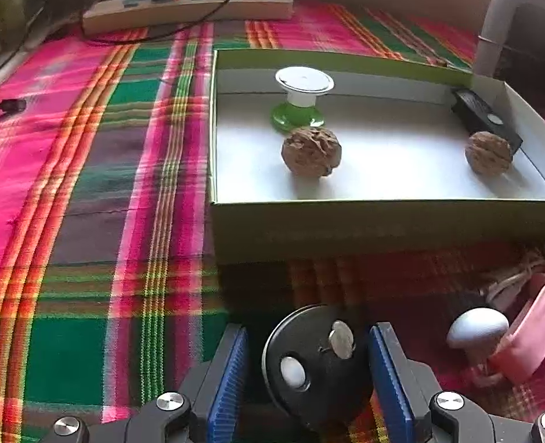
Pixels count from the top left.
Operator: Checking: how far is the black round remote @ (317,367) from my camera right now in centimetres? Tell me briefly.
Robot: Somewhere near 10.1 centimetres.
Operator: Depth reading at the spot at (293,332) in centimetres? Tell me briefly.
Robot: 10.5 centimetres or so.
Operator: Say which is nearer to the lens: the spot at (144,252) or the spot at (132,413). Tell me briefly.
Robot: Going with the spot at (132,413).
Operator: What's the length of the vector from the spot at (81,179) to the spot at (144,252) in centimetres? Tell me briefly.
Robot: Close to 6.9 centimetres.
